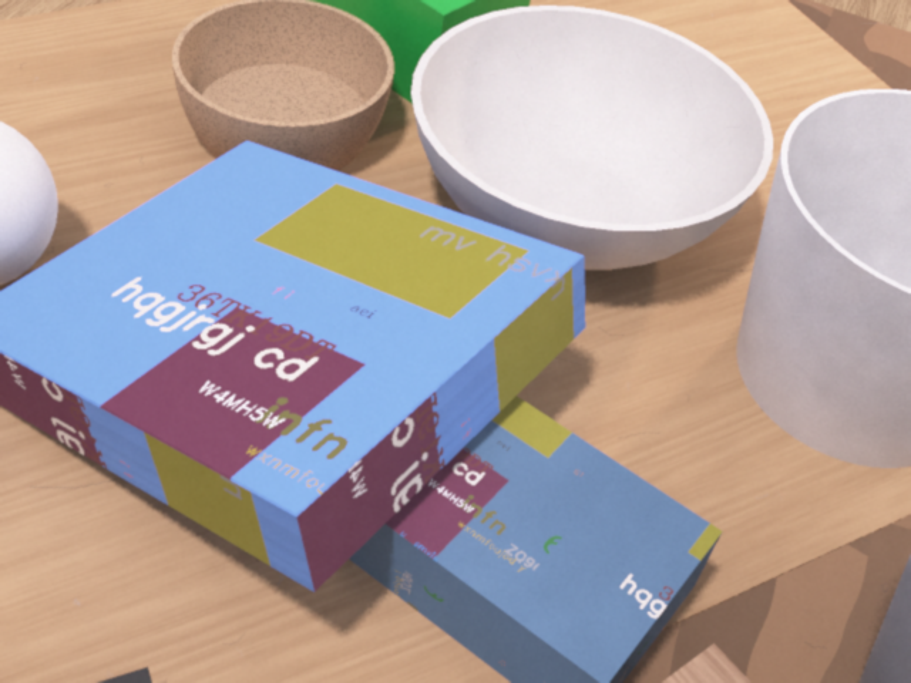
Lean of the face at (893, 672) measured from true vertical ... 9 degrees
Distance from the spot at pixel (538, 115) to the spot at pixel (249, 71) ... 0.119 m
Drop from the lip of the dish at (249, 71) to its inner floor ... 0.026 m
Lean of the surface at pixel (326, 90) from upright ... 90 degrees
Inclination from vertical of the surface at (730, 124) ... 22 degrees
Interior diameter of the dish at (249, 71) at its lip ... 0.078 m
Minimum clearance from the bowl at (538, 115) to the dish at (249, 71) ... 0.015 m
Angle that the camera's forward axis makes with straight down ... 43 degrees
